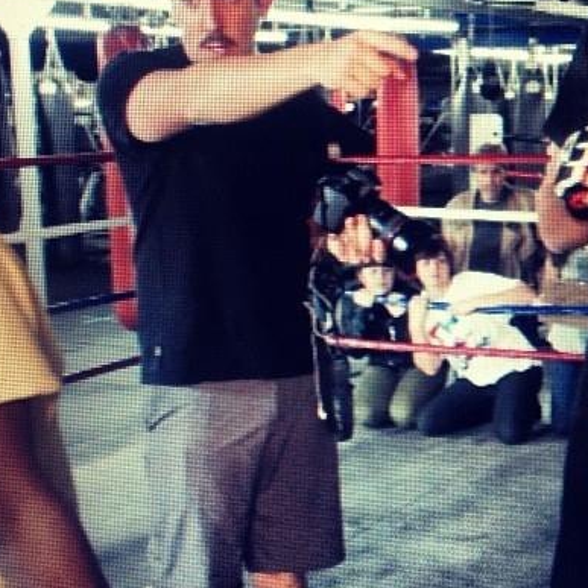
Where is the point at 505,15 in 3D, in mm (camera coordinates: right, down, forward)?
(2597, -3419, 11875)

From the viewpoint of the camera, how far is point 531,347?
3.86m

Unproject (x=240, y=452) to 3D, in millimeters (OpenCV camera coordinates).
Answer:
(-91, 273, 1748)

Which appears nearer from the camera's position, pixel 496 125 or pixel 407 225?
pixel 407 225

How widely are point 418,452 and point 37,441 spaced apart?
9.36ft

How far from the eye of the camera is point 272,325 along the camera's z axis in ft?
5.66

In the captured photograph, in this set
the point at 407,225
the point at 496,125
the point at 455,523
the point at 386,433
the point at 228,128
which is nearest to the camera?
the point at 228,128

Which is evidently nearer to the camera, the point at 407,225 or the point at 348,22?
the point at 407,225

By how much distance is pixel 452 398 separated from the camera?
3943 millimetres

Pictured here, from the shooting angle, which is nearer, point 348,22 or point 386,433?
point 386,433

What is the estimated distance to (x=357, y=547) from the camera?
288cm

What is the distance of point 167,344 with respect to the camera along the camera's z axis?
68.0 inches

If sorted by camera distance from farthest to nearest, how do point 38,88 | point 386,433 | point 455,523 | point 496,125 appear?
point 38,88
point 496,125
point 386,433
point 455,523

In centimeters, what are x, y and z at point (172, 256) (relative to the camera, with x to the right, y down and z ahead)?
(-21, -7, 169)

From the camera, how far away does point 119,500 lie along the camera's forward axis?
11.1 feet

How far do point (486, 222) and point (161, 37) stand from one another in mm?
3346

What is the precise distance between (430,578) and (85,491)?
1.35 m

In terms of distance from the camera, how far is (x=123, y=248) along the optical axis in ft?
18.8

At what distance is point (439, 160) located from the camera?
9.17ft

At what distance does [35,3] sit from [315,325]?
4.71m

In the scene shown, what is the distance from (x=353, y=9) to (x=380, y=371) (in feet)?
23.7

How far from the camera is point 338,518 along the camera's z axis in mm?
1849

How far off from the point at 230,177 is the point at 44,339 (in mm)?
716
